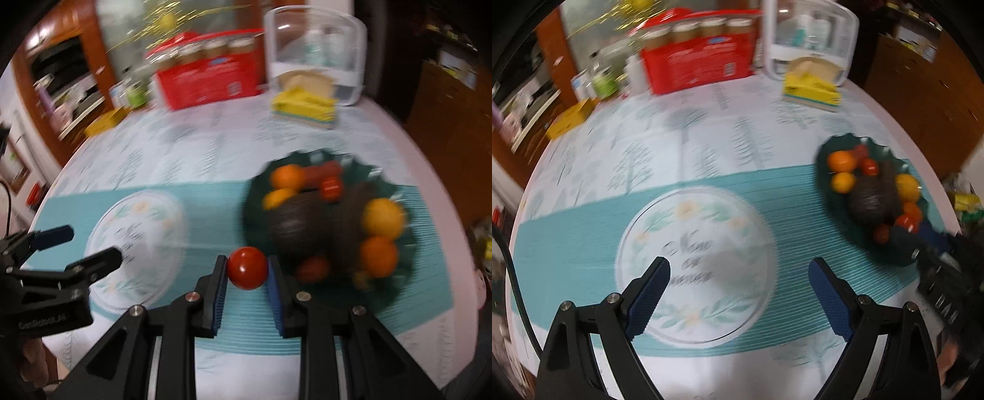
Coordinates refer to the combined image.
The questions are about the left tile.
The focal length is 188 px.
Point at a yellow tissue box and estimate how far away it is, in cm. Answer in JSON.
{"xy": [305, 105], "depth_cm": 33.1}
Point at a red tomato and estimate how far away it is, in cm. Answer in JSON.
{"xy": [248, 267], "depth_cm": 10.9}
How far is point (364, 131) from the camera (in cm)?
35.1
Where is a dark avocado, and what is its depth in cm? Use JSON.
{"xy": [293, 225], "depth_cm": 17.0}
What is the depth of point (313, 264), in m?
0.17
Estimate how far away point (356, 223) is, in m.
0.18
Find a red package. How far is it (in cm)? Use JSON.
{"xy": [209, 80], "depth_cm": 42.0}
